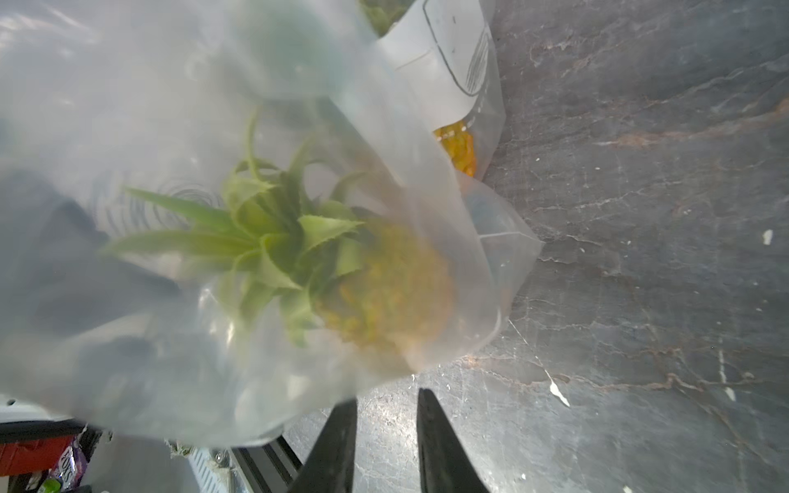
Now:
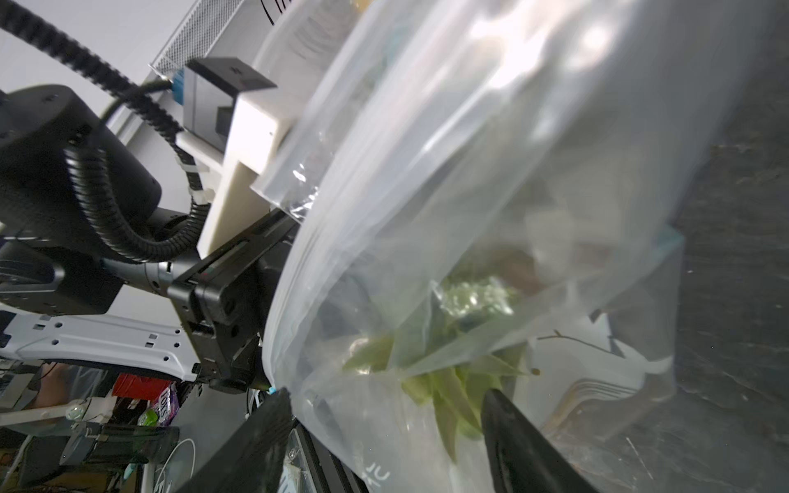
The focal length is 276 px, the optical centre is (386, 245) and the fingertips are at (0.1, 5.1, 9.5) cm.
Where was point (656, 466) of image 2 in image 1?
[528, 331]
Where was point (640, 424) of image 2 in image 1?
[514, 301]
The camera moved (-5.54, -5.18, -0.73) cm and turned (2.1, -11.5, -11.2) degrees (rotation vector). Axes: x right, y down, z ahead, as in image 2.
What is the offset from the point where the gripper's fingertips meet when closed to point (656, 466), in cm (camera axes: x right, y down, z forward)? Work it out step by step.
Same point in image 1: (528, 331)
Lens distortion: small, but non-square pixels can throw off triangulation
Depth by eye ≈ 19.7 cm
Right of the camera ≈ 19.3 cm
Down from the camera ≈ 14.8 cm
From the fingertips = (right, down, depth) - fingertips = (19.3, 14.8, 19.7) - (0.1, 5.1, 9.5) = (19.2, 9.7, 10.2) cm
Between the fingers? no
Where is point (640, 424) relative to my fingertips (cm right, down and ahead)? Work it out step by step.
Same point in image 1: (514, 301)
Lens distortion: small, but non-square pixels can throw off triangulation
Depth by eye ≈ 21.1 cm
Right of the camera ≈ 19.6 cm
Down from the camera ≈ 12.8 cm
From the fingertips = (right, down, depth) - fingertips = (19.6, 12.8, 21.1) - (0.1, 5.1, 9.5) = (19.5, 7.7, 11.6) cm
Between the fingers? no
